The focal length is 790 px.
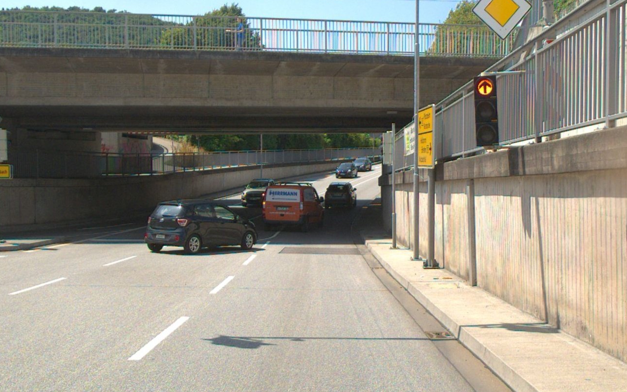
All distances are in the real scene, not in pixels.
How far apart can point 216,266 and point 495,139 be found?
9.98 meters

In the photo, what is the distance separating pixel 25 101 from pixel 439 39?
52.1 feet

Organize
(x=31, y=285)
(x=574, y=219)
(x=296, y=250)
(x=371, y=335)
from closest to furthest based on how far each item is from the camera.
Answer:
1. (x=574, y=219)
2. (x=371, y=335)
3. (x=31, y=285)
4. (x=296, y=250)

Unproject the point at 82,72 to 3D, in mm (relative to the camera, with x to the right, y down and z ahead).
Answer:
(-8719, -4471, 30156)

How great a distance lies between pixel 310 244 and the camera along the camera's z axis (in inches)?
1065

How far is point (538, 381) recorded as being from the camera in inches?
244

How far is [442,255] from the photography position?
1757cm

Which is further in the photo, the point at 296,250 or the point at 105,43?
the point at 105,43

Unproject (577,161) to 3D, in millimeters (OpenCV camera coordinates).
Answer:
(2643, -329, 7823)

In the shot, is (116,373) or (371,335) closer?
(116,373)

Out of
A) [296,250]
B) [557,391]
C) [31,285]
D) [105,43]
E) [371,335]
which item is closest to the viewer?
[557,391]

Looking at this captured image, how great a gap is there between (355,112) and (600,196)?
94.1 feet

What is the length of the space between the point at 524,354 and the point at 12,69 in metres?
26.2

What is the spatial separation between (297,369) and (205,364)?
0.88 meters

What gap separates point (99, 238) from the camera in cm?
2880

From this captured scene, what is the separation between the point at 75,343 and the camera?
8.63 metres

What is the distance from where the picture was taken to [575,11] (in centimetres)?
833

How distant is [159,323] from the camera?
10.1 meters

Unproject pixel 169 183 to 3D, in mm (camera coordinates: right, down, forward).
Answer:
(-9586, -782, 53036)

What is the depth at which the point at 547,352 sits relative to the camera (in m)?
7.48

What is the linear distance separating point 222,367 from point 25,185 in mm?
29770

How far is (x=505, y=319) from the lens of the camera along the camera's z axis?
9667mm

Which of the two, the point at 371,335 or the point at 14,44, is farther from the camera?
the point at 14,44
